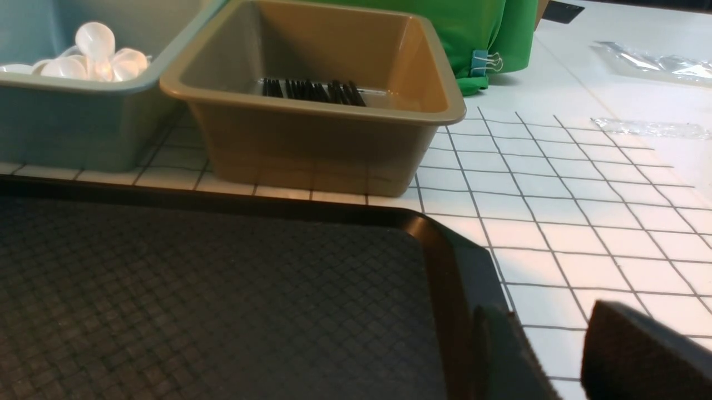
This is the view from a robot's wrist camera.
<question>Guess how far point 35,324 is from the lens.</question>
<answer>Depth: 29cm.</answer>
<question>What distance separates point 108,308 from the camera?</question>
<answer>About 31cm from the camera.</answer>
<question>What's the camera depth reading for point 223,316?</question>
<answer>31cm, roughly.</answer>
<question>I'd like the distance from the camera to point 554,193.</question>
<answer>About 49cm from the camera.</answer>
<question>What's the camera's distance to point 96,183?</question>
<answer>Maybe 40cm.</answer>
